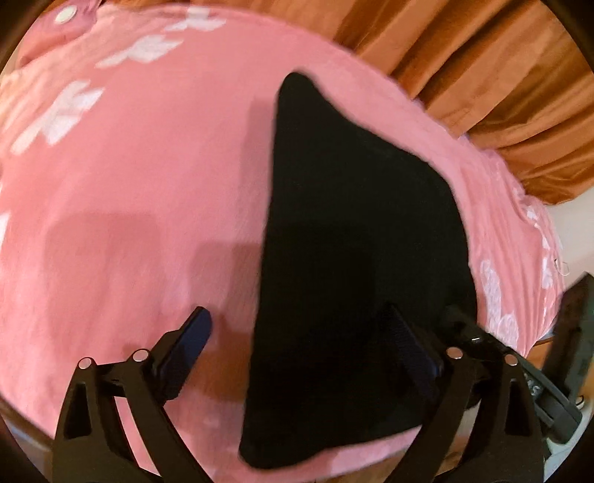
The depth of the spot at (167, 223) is 117 millimetres.
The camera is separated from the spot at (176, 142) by 136 millimetres.
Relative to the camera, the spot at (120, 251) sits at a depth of 100 millimetres.
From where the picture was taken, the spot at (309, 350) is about 107 millimetres away.
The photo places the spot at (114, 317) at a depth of 87 millimetres.
